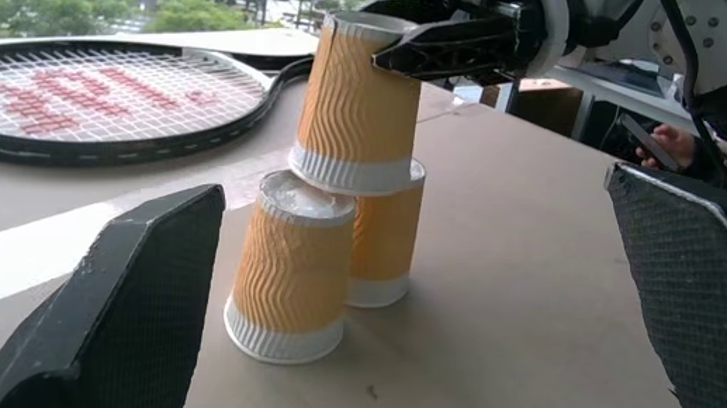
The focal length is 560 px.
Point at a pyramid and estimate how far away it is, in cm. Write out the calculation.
Location: (336, 208)
Edge pixels: (298, 362), (396, 18)
Span in pixels = √((396 - 298)² + (362 - 18)²) = 358 px
Actual span ≈ 19.0 cm
Distance from the camera = focal length · actual span / span in pixels = 560 · 19.0 / 358 = 29.7 cm
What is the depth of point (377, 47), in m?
0.280
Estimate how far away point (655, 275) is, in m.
0.082
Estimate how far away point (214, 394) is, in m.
0.259
